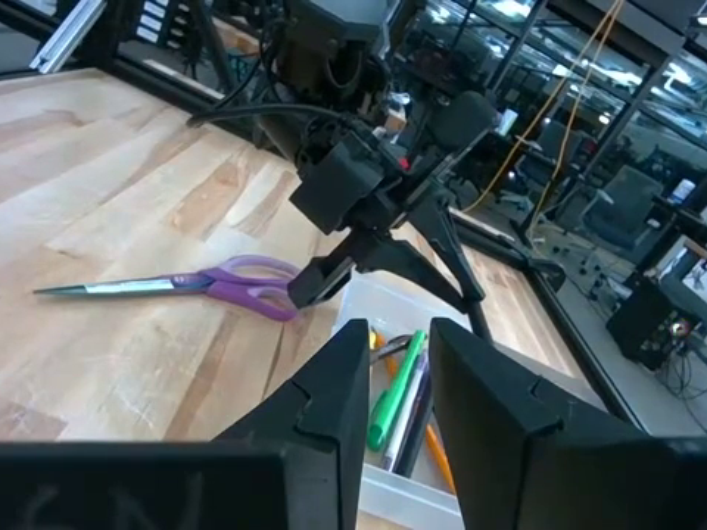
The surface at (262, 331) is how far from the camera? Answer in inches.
The depth is 13.8 inches.
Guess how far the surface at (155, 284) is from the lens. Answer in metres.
About 0.335 metres.
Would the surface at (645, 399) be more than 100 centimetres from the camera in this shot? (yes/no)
yes
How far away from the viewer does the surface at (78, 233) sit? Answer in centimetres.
The depth is 36.1 centimetres.
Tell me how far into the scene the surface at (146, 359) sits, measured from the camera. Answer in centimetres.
Somewhere near 27.6 centimetres.
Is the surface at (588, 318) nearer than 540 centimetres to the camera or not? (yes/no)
yes
